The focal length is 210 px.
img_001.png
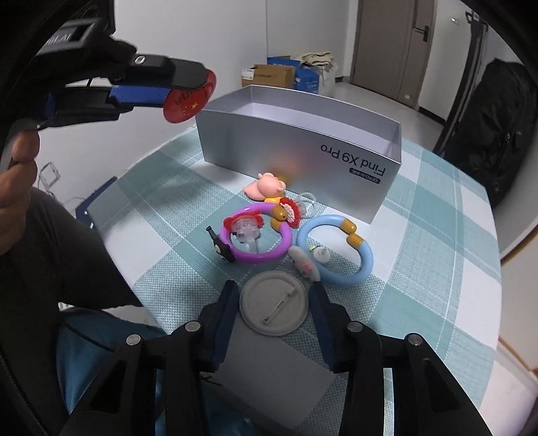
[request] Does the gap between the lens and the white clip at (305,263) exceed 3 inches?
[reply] Yes
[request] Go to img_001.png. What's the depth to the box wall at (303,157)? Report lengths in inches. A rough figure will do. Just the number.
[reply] 6
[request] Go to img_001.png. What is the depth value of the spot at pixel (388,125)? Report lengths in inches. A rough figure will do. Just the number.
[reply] 7
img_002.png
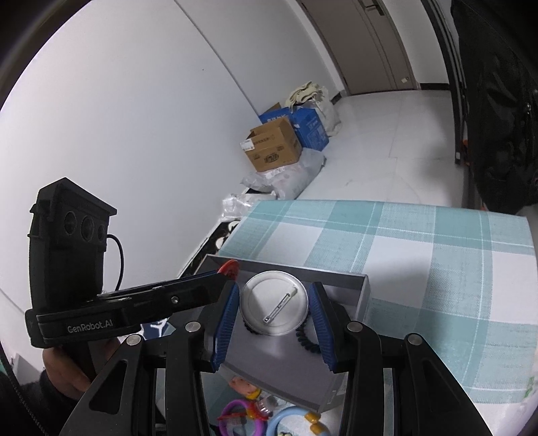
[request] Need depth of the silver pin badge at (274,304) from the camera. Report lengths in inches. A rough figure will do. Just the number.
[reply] 5
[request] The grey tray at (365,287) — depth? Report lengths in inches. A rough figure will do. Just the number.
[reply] 5
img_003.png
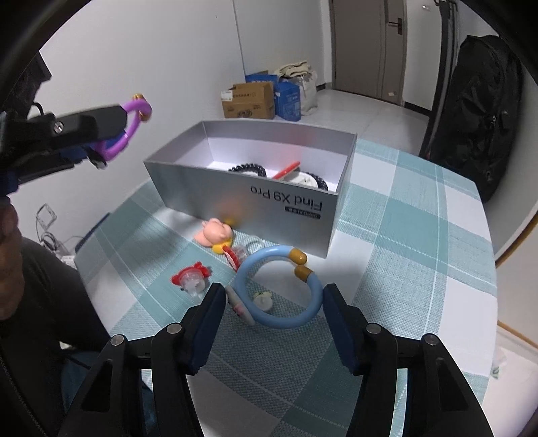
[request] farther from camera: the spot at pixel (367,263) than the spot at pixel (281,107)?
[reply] No
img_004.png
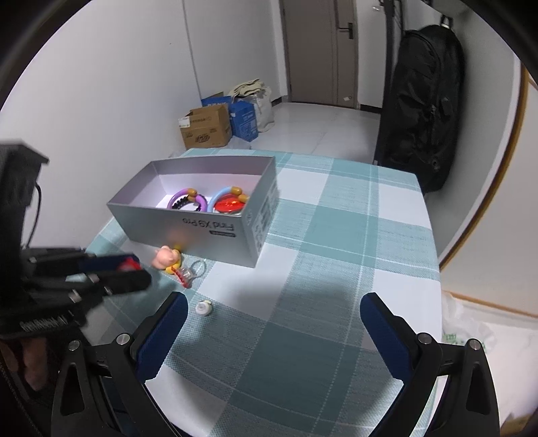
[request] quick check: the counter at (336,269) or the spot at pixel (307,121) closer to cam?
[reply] counter at (336,269)
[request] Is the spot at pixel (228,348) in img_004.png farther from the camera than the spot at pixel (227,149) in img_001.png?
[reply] No
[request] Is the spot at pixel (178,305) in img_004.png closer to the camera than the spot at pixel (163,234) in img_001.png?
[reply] Yes
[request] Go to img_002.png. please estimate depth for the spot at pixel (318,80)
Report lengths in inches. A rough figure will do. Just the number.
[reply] 63
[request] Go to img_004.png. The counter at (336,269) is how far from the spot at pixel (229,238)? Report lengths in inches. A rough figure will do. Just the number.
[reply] 4
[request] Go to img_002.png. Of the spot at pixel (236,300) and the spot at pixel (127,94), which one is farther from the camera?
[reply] spot at pixel (127,94)
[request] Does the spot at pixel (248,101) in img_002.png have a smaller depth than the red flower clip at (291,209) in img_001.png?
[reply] No
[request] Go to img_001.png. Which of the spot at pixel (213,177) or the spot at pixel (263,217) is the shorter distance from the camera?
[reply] spot at pixel (263,217)
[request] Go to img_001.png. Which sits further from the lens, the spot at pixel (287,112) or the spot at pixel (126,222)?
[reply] spot at pixel (287,112)
